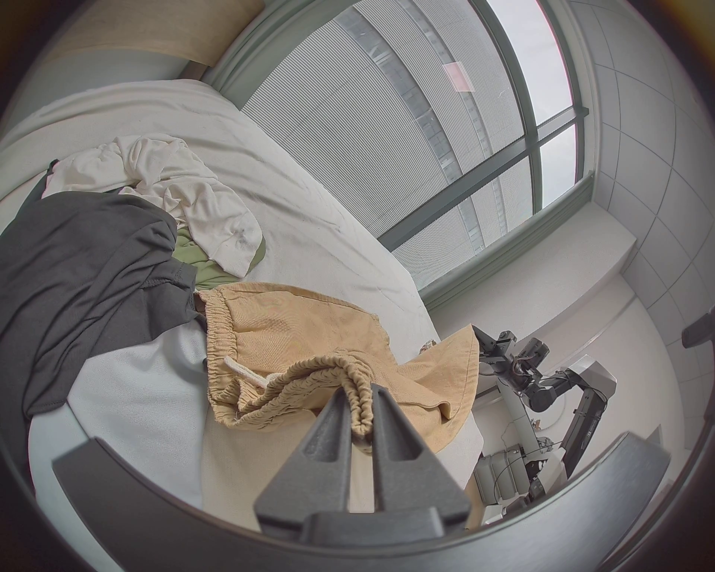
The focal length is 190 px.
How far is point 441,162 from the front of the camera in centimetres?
116.6

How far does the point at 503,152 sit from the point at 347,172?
125.6cm

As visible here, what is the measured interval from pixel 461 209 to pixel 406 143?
68.6 cm

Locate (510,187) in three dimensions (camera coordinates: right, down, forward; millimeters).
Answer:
(1352, -873, 1306)

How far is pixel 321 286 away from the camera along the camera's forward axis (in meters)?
0.44

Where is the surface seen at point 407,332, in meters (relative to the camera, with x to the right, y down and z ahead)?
(0.201, 0.184, 0.749)

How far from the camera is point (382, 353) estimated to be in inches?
18.53

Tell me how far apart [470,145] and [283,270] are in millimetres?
1568

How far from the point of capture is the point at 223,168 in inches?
13.40

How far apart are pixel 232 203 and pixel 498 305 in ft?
7.55

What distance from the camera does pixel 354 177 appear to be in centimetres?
114.2

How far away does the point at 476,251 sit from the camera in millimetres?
1733

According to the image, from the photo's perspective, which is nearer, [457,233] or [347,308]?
[347,308]

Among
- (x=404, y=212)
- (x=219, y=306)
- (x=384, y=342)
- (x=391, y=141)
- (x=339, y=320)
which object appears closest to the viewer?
(x=219, y=306)

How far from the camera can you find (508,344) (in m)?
0.36

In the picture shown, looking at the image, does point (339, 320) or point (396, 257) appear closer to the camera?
point (339, 320)

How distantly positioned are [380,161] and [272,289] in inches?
46.59

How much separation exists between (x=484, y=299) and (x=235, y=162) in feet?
7.56

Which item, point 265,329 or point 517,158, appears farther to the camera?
point 517,158

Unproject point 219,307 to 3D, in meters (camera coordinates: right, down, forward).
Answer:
(-0.151, 0.024, 0.184)

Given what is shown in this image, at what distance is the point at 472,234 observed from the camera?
1.57 meters

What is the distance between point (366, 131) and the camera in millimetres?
948

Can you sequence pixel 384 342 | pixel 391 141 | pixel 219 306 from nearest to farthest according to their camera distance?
pixel 219 306 → pixel 384 342 → pixel 391 141
